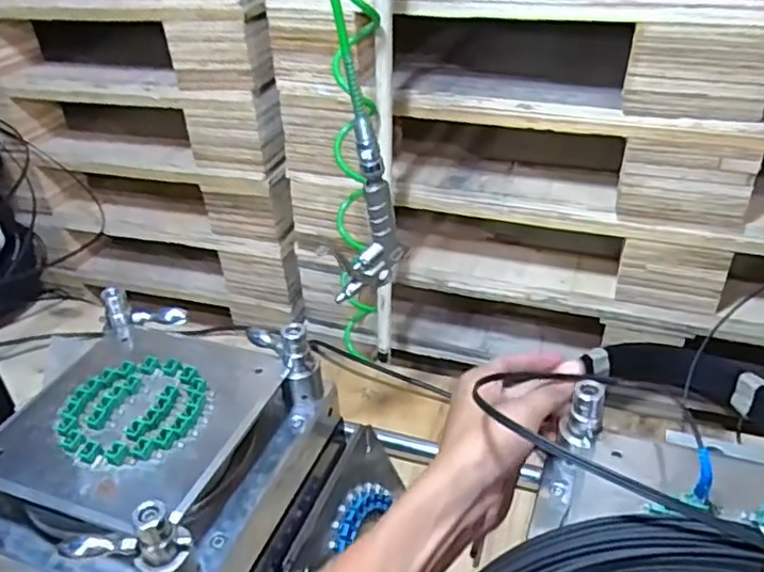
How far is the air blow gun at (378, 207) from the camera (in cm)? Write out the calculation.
Endpoints: (357, 112), (357, 293)
True size ≈ 17.5 cm
Apparent size = 293 − 112 = 181 px
Focal length ≈ 660 px
Depth = focal length × true size ÷ apparent size = 660 × 17.5 ÷ 181 = 63.8 cm
